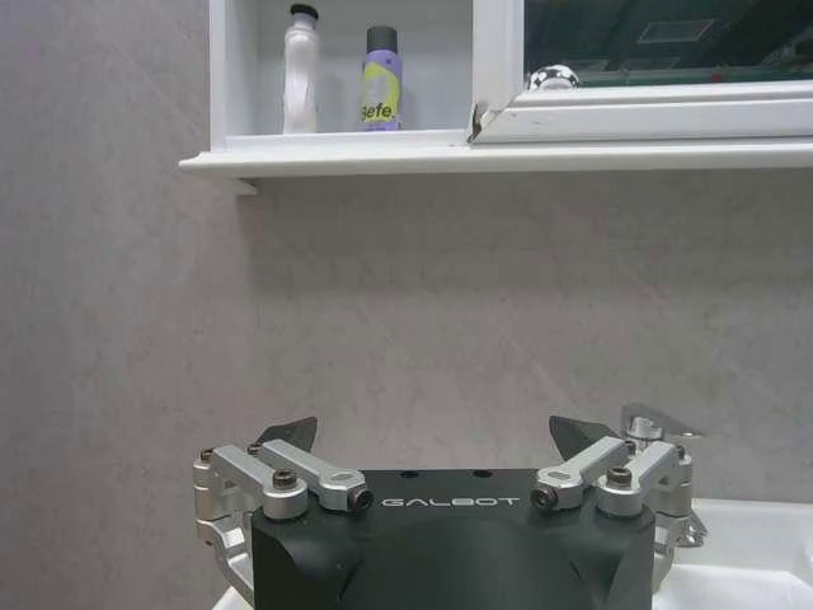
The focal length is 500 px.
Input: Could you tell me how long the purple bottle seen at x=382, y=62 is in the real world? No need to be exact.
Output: 5 inches
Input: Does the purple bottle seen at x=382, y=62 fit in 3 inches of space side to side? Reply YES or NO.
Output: YES
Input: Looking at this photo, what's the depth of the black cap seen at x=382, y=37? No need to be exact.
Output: 21 inches
